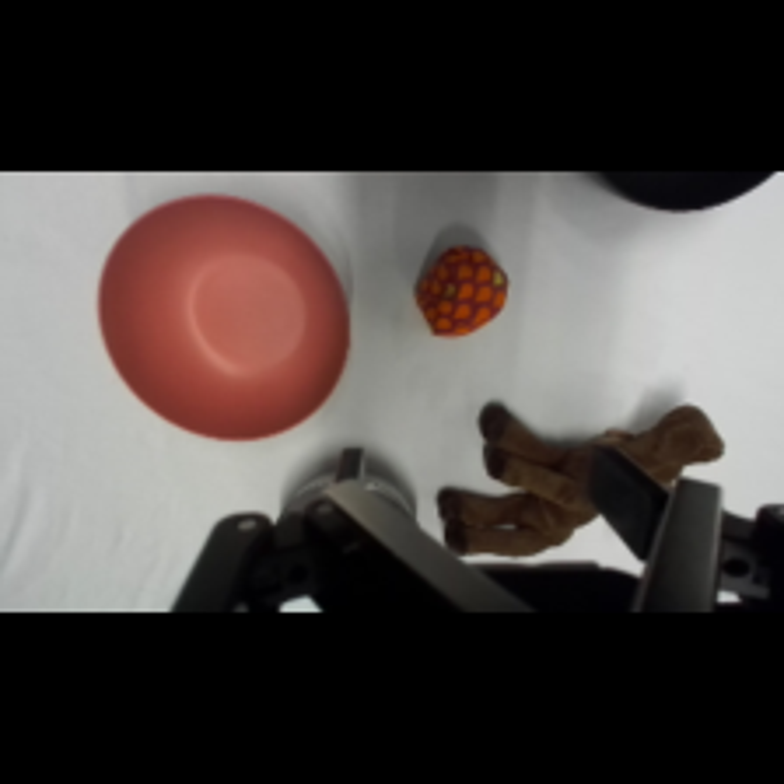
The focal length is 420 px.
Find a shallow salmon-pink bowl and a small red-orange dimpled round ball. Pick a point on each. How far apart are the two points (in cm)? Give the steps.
Shallow salmon-pink bowl: at (222, 316), depth ≈ 35.3 cm
Small red-orange dimpled round ball: at (463, 292), depth ≈ 30.9 cm
Offset across the image ≈ 19.4 cm
Depth offset = 35.3 − 30.9 = 4.4 cm
Straight-line distance = √(offset across the image² + depth offset²) = √(19.4² + 4.4²) = 19.9 cm
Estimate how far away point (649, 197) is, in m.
0.298
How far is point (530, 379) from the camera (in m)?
0.384
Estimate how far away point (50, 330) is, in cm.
35.2
